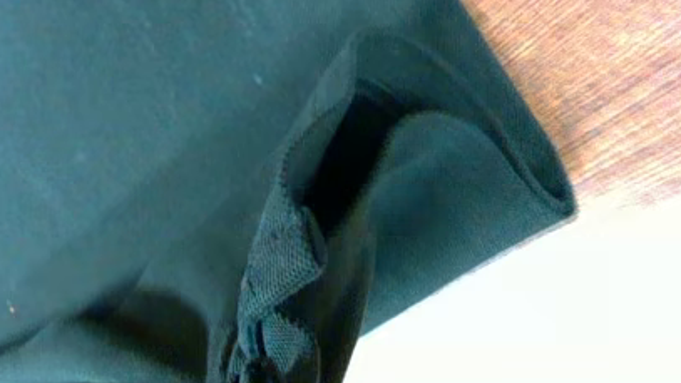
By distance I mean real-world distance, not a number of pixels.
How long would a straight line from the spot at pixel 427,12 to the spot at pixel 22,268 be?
25.0 centimeters
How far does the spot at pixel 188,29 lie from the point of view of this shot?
18.1 centimeters
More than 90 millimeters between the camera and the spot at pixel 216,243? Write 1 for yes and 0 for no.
1
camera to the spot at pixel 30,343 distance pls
28.4 centimeters
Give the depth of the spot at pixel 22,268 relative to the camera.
27.6 centimeters
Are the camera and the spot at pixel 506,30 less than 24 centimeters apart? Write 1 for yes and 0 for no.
1
